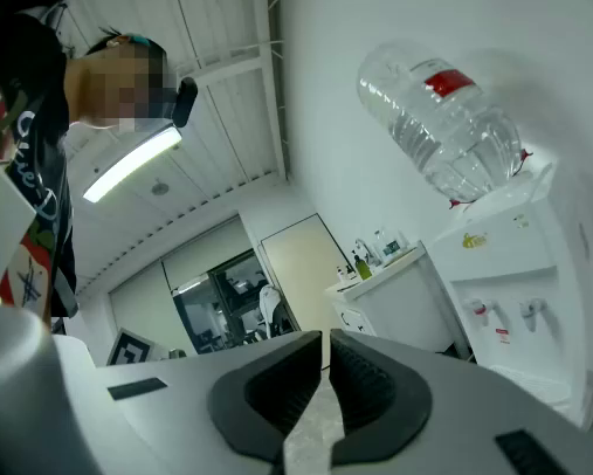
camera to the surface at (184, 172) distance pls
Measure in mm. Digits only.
2202

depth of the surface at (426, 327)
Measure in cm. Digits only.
70.7

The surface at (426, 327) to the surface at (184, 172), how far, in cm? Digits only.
298.7

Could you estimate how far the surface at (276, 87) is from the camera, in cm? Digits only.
156.0

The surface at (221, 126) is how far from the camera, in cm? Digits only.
186.8

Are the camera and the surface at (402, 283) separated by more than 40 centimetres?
yes

